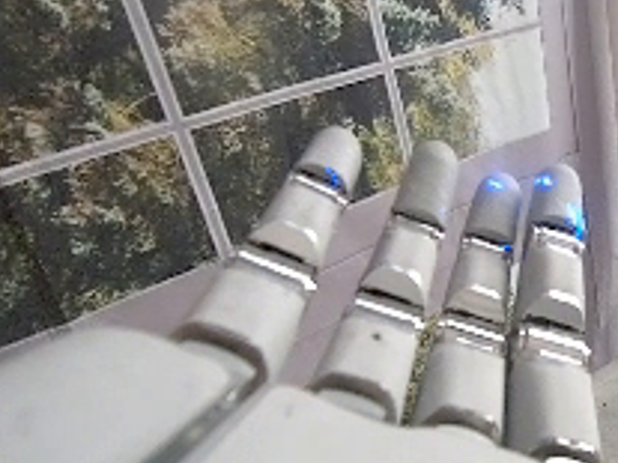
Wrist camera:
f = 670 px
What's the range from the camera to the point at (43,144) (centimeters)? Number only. 61.1
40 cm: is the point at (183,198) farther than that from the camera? Yes
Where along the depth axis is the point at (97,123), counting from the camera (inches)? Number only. 24.4
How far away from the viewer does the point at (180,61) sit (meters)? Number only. 0.629
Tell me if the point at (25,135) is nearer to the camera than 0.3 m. No
